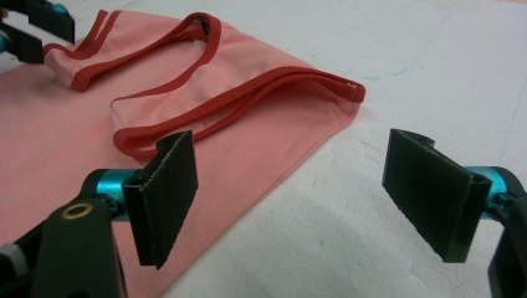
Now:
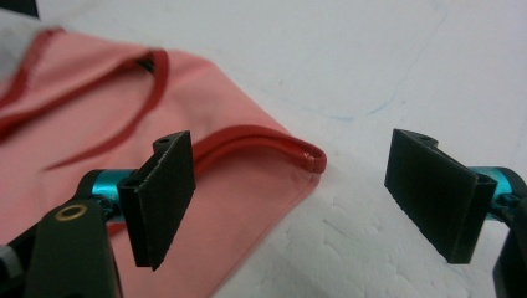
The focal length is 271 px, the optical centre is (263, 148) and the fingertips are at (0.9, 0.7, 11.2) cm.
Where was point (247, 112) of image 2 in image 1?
[294, 60]
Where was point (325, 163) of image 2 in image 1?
[364, 94]
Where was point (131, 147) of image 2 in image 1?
[188, 87]
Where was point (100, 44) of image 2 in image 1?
[161, 18]
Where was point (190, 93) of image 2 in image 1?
[241, 51]
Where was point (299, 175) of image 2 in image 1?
[341, 105]
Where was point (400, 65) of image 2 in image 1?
[415, 44]
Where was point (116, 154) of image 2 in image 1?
[173, 94]
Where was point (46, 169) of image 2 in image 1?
[117, 102]
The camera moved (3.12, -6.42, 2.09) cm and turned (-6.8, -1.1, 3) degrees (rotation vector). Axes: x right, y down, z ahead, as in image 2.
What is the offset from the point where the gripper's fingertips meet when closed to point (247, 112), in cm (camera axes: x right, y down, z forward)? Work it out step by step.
In image 1: (294, 60)
Lens distortion: small
Without the rotation = (294, 60) rotated by (6.8, 1.1, -3) degrees = (295, 21)
Shift in y = 21 - 112 = -91 px
Pixels from centre = 21 - 148 = -127 px
Depth = (focal length * move down - pixels from centre * move ahead) / shift = (271 * (-6.42) - (-127) * 2.09) / (-91) = (-1739.82 - (-265.43)) / (-91) = -1474.39 / (-91) = 16.2 cm
Right of the camera = (x - centre x) * depth / focal length = (247 - 263) * 16.2 / 271 = -1.0 cm
Down from the camera = (y - centre y) * depth / focal length = (112 - 148) * 16.2 / 271 = -2.2 cm
From the fingertips = (right, down, depth) - fingertips = (-1.0, -2.2, 16.2) - (0.9, 0.7, 11.2) = (-1.9, -2.9, 5.0) cm
Would closing now pinch that exact spot? no
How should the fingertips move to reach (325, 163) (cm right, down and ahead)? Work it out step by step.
In image 1: (364, 94)
Lens distortion: small
Without the rotation = (364, 94) rotated by (6.8, 1.1, -3) degrees = (369, 53)
Shift in y = 53 - 163 = -110 px
Pixels from centre = 53 - 148 = -95 px
Depth = (focal length * move down - pixels from centre * move ahead) / shift = (271 * (-6.42) - (-95) * 2.09) / (-110) = (-1739.82 - (-198.55)) / (-110) = -1541.27 / (-110) = 14.0 cm
Right of the camera = (x - centre x) * depth / focal length = (325 - 263) * 14.0 / 271 = 3.2 cm
Down from the camera = (y - centre y) * depth / focal length = (163 - 148) * 14.0 / 271 = 0.8 cm
From the fingertips = (right, down, depth) - fingertips = (3.2, 0.8, 14.0) - (0.9, 0.7, 11.2) = (2.3, 0.1, 2.8) cm
Would closing now pinch that exact spot? no
